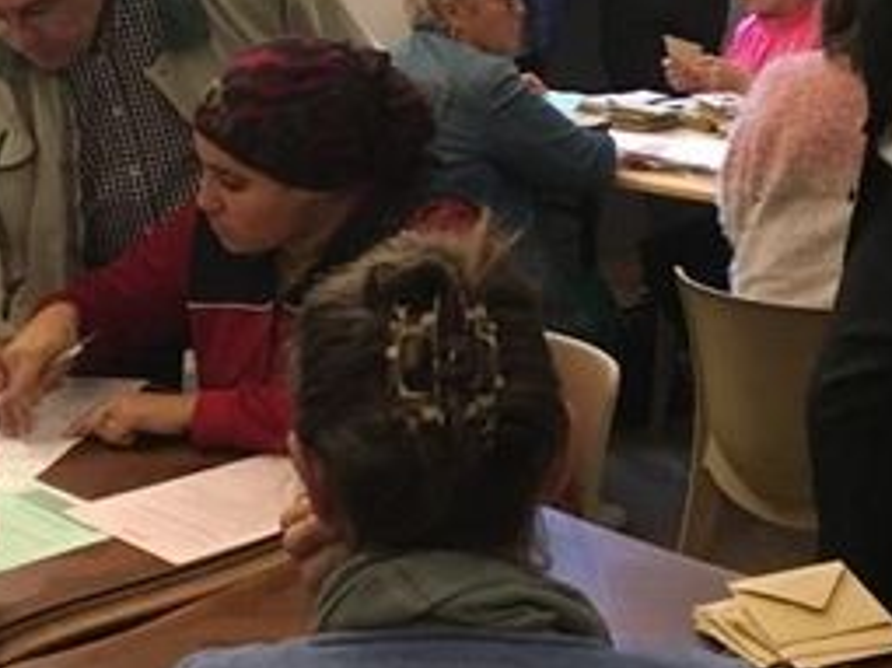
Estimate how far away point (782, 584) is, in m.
1.683
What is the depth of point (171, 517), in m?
2.027
